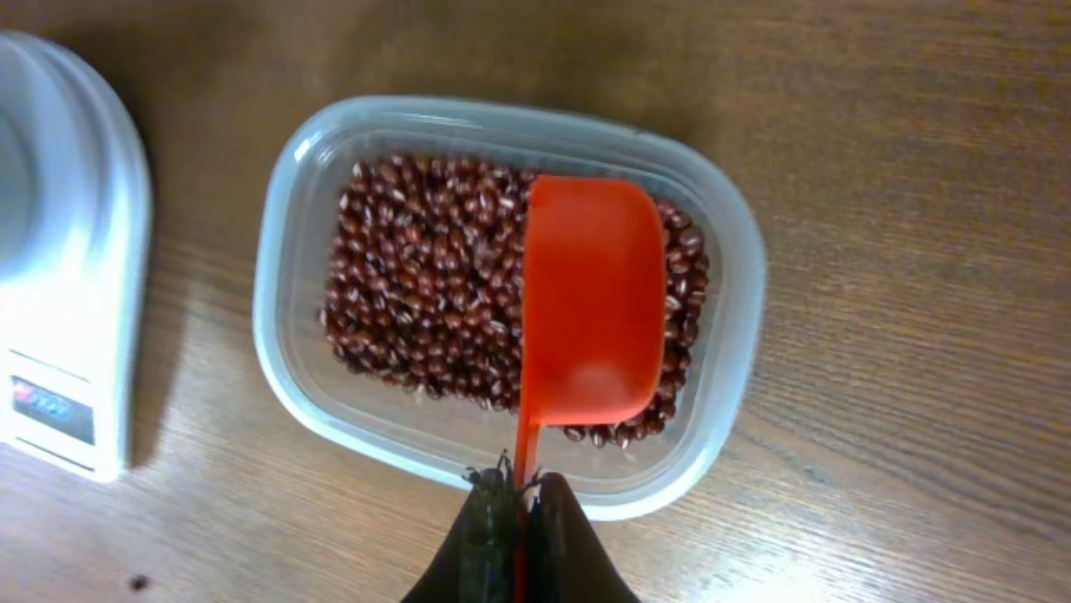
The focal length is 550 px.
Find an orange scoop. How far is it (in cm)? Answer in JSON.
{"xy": [593, 300], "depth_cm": 9.7}
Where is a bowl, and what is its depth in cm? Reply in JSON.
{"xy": [404, 126], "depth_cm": 17.2}
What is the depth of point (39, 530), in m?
0.330
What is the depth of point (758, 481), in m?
0.221
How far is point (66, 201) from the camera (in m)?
0.253
